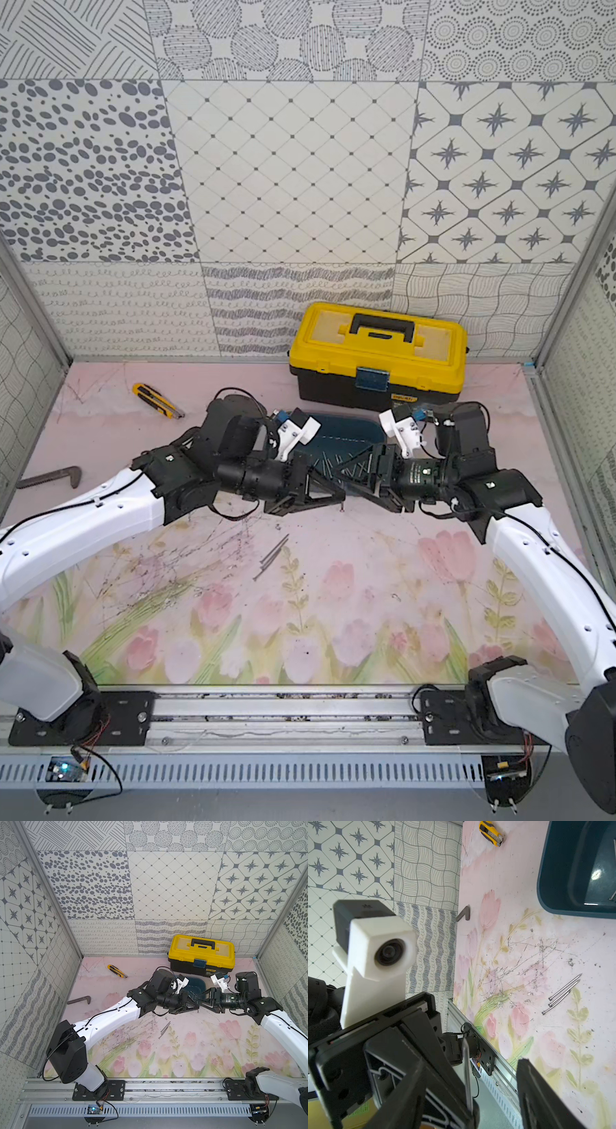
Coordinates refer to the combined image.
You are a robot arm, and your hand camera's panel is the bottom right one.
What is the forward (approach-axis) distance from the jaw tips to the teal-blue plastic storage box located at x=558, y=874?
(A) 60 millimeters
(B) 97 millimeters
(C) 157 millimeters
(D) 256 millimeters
(D) 256 millimeters
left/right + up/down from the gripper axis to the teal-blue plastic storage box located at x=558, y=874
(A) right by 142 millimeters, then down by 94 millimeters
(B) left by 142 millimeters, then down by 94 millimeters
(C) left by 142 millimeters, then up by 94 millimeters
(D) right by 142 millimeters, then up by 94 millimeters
(D) right by 142 millimeters, then up by 94 millimeters
